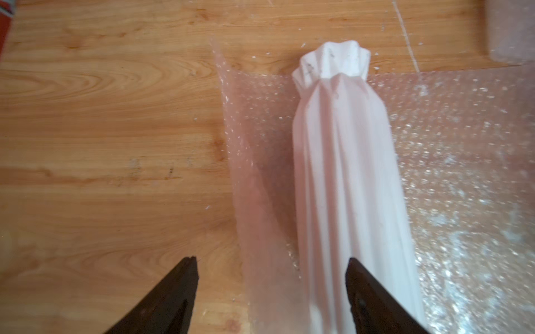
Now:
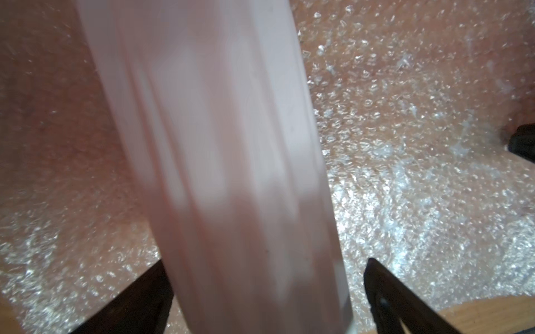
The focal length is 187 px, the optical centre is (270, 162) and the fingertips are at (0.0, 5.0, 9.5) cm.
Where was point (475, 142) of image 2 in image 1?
[525, 230]
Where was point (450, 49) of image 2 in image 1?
[485, 157]
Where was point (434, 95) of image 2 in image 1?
[478, 186]
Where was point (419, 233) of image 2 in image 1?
[483, 307]
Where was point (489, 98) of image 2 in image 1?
[530, 197]
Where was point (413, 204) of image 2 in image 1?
[474, 275]
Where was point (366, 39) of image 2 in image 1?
[421, 142]
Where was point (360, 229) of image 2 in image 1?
[423, 285]
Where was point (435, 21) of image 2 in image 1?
[470, 139]
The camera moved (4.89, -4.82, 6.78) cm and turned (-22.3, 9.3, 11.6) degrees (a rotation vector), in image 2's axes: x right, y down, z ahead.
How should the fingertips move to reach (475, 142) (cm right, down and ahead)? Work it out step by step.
Match in image 1: (525, 230)
Lens distortion: small, but non-square pixels can throw off triangulation
Depth ~ 14.8 cm
Right of the camera ~ 16.3 cm
Down from the camera ~ -1.4 cm
Offset = (right, down, depth) - fingertips = (16.3, -1.4, 14.8) - (0.0, 5.0, 9.5) = (16.3, -6.4, 5.3) cm
Would closing now pinch that exact spot? no
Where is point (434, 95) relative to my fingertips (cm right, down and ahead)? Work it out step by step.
Match in image 1: (478, 186)
Lens distortion: small, but non-square pixels can throw off triangulation
Depth ~ 13.8 cm
Right of the camera ~ 12.2 cm
Down from the camera ~ -4.6 cm
Offset = (right, down, depth) - fingertips = (12.2, -4.6, 13.8) - (0.0, 5.0, 9.5) = (12.2, -9.6, 4.3) cm
Would closing now pinch that exact spot? no
